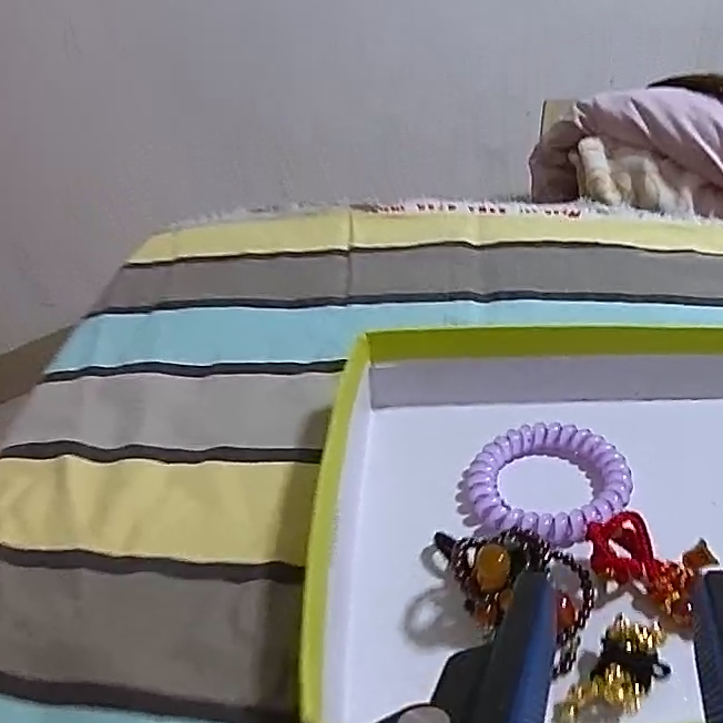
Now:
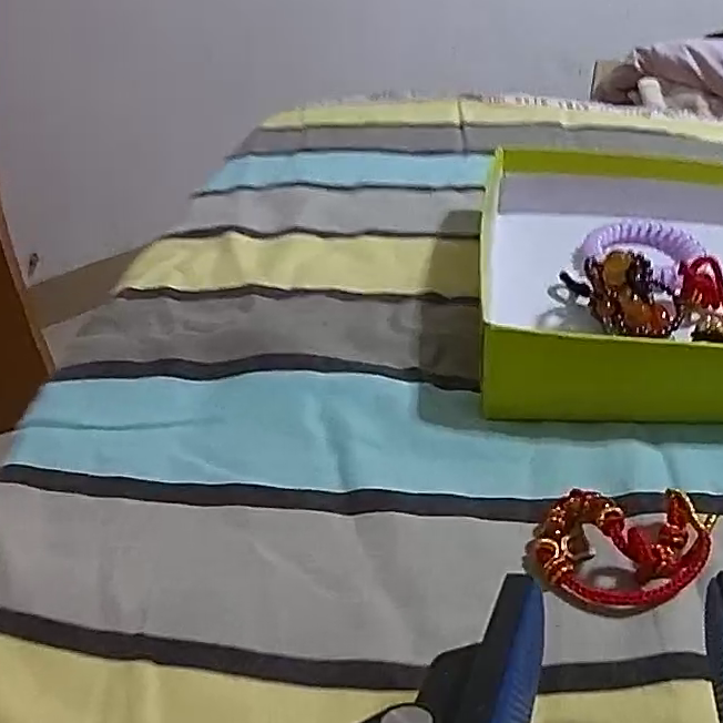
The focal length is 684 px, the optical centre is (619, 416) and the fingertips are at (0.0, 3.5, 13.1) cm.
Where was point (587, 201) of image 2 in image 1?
[482, 387]
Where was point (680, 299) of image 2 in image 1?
[589, 577]
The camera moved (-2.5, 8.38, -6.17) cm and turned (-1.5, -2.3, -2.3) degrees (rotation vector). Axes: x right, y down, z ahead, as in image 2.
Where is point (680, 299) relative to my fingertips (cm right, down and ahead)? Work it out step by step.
Match in image 1: (589, 577)
Lens distortion: small
With the camera's turn undone = (589, 577) rotated by (1.5, 2.3, 2.3) degrees = (611, 557)
Parallax in y = 557 - 299 = 258 px
Pixels from centre = 557 - 416 = 141 px
Depth = (focal length * move down - pixels from centre * move ahead) / parallax = (684 * 8.38 - 141 * (-6.17)) / 258 = (5731.92 - (-869.97)) / 258 = 6601.89 / 258 = 25.6 cm
Right of the camera = (x - centre x) * depth / focal length = (680 - 619) * 25.6 / 684 = 2.3 cm
Down from the camera = (y - centre y) * depth / focal length = (299 - 416) * 25.6 / 684 = -4.4 cm
Offset = (right, down, depth) - fingertips = (2.3, -4.4, 25.6) - (0.0, 3.5, 13.1) = (2.3, -7.9, 12.5) cm
Would closing now pinch that exact spot? no
